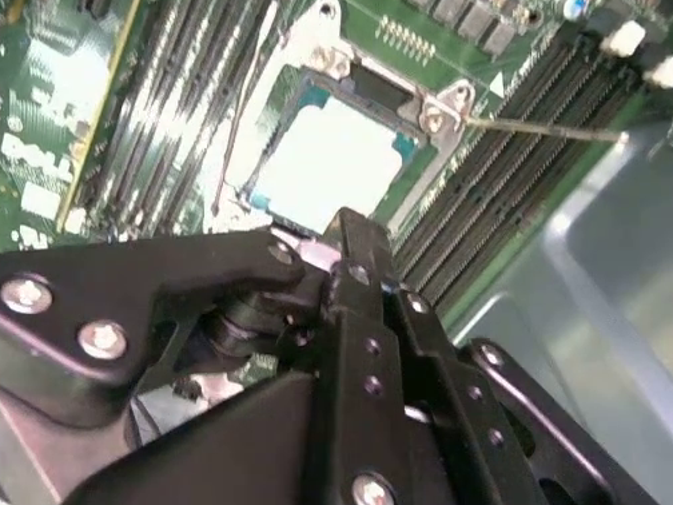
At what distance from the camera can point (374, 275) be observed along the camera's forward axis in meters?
0.123

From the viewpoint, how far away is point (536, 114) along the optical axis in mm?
199

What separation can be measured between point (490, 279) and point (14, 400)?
0.678 feet

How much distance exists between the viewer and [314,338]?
98 mm

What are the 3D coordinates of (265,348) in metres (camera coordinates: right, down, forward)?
(-0.015, 0.020, 0.110)

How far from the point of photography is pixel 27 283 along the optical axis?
6.7cm

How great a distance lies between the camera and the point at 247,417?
7.1 cm

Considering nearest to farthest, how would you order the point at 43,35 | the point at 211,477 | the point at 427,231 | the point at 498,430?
the point at 211,477 → the point at 498,430 → the point at 43,35 → the point at 427,231

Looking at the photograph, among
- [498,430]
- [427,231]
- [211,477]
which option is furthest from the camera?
[427,231]

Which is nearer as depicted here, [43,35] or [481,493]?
[481,493]

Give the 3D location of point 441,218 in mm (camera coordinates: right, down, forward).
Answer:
(43, -14, 219)

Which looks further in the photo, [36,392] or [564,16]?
[564,16]

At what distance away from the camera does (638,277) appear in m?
0.176

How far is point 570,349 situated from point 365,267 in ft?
0.339

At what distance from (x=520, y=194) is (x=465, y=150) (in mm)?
31

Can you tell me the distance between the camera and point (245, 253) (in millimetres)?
103

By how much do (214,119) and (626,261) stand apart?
0.503 ft

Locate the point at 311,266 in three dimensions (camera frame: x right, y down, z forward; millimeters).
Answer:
(-6, 3, 122)

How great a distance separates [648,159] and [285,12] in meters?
0.139

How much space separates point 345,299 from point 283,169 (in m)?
0.104

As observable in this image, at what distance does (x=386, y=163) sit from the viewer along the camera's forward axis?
0.200 metres

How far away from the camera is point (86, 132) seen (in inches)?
7.64
